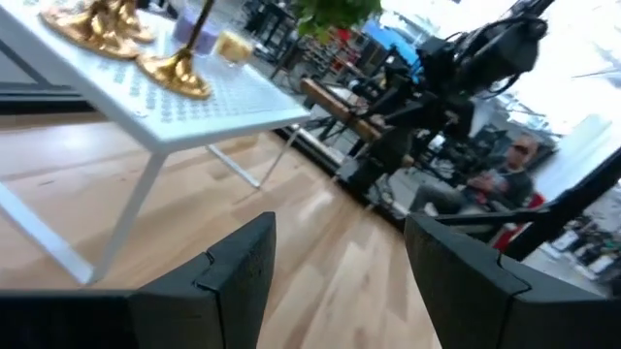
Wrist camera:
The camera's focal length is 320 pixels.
Is the spot at x=247, y=200 more than 100 centimetres from where the picture was taken?
=> No.
How far away from the viewer does the spot at x=31, y=166 sit in cm? Reply in plain English.
=> Roughly 32.8 centimetres.
From this vantage point, how far off is the spot at x=179, y=237 in cm? Reply in plain English.
=> Estimated at 36.6 centimetres.
Quick one: the spot at x=128, y=280 nearer the lens than the spot at x=229, y=31?
=> Yes.
does the spot at x=325, y=288 sit further than 96 centimetres away from the lens
=> No.
Is the spot at x=464, y=221 more distant from the camera than 200 centimetres?
=> No.
Determine the distance from the spot at x=179, y=237 to the spot at x=128, y=280. Give it in cm. Reply in plain English.
=> My estimate is 8.1 centimetres.
